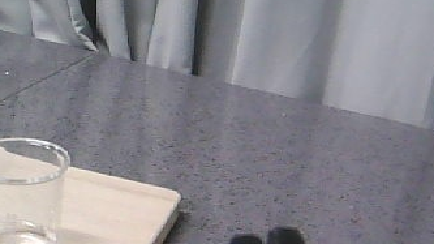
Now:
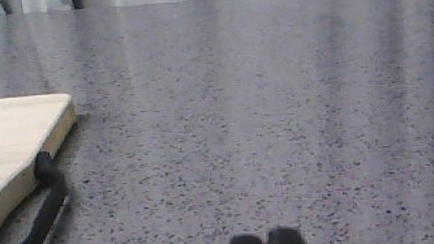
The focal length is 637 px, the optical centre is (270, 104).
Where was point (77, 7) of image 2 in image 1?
[195, 73]
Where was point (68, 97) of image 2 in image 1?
[178, 196]
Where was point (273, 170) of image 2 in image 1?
out of view
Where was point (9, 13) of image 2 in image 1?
[133, 61]
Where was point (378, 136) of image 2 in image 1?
out of view
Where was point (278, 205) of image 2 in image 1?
out of view
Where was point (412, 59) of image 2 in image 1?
out of view
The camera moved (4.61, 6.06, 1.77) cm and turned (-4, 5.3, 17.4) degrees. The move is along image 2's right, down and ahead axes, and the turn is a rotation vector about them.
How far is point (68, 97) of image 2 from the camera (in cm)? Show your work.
In image 1: (178, 196)
Lens distortion: small
With the camera's turn undone = (178, 196) rotated by (4, -5.3, -17.4) degrees = (144, 185)
Parallax in y = 185 - 97 = 88 px
Pixels from centre = 185 - 104 = 81 px
Depth = (focal length × move down - pixels from centre × move ahead) / parallax = (637 × 6.06 - 81 × 1.77) / 88 = (3860.22 - 143.37) / 88 = 3716.85 / 88 = 42.2 cm
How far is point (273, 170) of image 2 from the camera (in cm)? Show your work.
In image 1: out of view, so can't triangulate
Depth ≈ 34.2 cm
